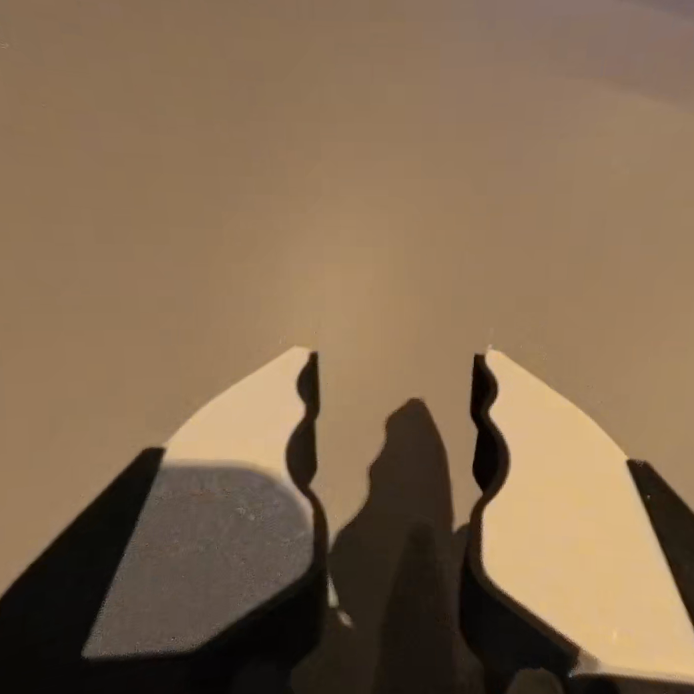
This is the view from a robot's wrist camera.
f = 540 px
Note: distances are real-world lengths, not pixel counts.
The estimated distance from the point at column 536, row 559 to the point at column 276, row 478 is 4.1 centimeters.
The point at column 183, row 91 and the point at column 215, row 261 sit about 9.3 centimeters from each other.
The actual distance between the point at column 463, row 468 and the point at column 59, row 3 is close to 26.6 centimeters.
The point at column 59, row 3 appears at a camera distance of 26.3 centimeters.
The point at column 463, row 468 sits 17.7 centimeters from the camera.
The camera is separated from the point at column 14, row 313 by 18.0 centimeters.
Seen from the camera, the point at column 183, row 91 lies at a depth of 24.9 centimeters.
